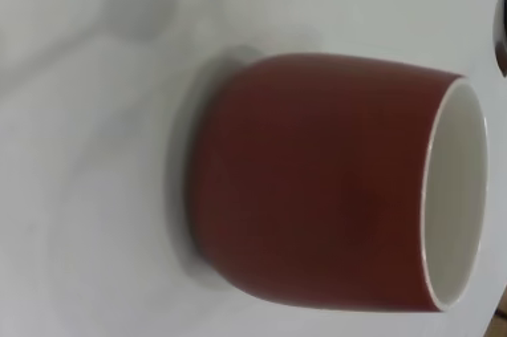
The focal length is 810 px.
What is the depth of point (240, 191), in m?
0.270
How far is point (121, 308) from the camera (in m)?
0.265
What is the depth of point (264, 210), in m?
0.266
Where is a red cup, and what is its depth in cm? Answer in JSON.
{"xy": [339, 173], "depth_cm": 25.7}
